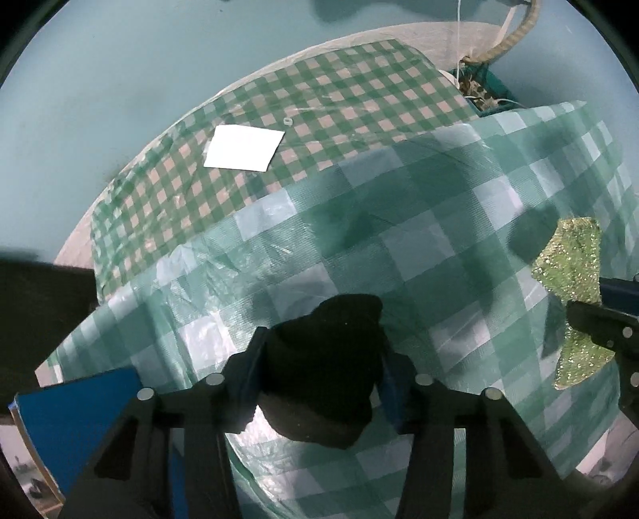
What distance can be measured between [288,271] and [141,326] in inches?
4.78

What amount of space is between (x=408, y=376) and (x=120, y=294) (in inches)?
8.01

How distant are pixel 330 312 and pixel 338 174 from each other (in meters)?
0.080

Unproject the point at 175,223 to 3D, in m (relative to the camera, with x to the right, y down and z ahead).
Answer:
(-0.354, -0.112, 0.526)

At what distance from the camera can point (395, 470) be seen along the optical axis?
0.114 m

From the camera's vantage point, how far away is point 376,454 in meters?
0.117

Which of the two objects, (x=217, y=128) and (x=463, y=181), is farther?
(x=217, y=128)

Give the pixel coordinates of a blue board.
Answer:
(76, 418)

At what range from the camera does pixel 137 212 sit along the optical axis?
548 millimetres

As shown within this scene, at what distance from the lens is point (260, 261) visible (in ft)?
0.445

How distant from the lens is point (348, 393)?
0.088m

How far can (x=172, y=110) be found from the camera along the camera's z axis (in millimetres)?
449

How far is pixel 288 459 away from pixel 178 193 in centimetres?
62.0

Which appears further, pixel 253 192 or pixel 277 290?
pixel 253 192

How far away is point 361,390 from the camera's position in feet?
0.290

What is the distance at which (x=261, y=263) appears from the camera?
0.444 feet

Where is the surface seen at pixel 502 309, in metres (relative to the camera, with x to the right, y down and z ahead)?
(0.112, 0.025, 0.117)

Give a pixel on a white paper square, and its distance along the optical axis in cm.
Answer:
[243,147], 49.5 cm

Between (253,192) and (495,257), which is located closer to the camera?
(495,257)
